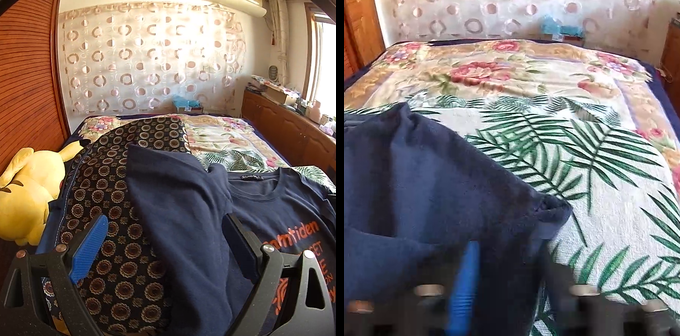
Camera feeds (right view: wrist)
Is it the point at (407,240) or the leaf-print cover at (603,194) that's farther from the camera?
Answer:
the leaf-print cover at (603,194)
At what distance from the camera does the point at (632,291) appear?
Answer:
approx. 10.7 centimetres
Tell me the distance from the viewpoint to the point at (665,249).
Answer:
approx. 12.2 centimetres
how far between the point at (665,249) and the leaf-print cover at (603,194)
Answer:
approx. 5.9 centimetres
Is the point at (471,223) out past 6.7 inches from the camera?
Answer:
no
